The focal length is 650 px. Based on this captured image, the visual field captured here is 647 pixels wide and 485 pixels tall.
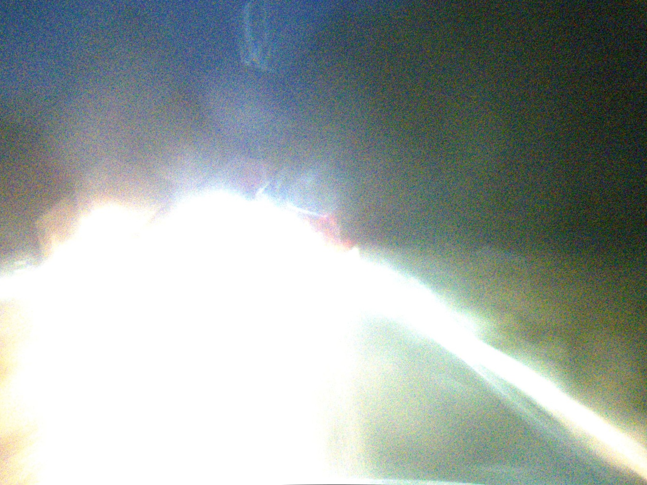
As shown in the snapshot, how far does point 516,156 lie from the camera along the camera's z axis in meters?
23.2

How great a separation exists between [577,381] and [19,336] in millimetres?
9076

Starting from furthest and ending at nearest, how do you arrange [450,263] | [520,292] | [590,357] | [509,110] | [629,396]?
1. [450,263]
2. [509,110]
3. [520,292]
4. [590,357]
5. [629,396]

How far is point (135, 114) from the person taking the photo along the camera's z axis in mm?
41623

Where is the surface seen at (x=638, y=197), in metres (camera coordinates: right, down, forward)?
(7.35, -1.00, 15.11)

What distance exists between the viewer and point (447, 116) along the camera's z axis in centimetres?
2769

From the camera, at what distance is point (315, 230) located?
25.0 m

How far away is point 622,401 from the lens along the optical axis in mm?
5602

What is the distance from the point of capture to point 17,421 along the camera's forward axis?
18.9ft

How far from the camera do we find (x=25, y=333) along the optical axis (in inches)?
448

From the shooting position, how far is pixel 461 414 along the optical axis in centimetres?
606

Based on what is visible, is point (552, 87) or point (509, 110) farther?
point (509, 110)

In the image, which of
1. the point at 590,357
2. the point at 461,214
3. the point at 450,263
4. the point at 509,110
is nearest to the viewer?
the point at 590,357

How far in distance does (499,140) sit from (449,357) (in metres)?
21.9

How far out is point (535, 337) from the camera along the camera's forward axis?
30.6 ft

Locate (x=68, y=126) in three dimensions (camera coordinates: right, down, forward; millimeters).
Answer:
(-15130, -6554, 38925)

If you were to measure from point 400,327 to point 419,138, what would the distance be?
19.8 metres

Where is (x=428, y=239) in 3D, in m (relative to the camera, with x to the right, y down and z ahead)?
(6.24, -0.17, 38.89)

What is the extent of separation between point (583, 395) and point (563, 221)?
16431 mm

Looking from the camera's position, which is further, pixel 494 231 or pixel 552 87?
pixel 494 231

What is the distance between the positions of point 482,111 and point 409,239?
19.5m

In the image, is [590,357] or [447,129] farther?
[447,129]

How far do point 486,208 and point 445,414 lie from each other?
75.0 feet
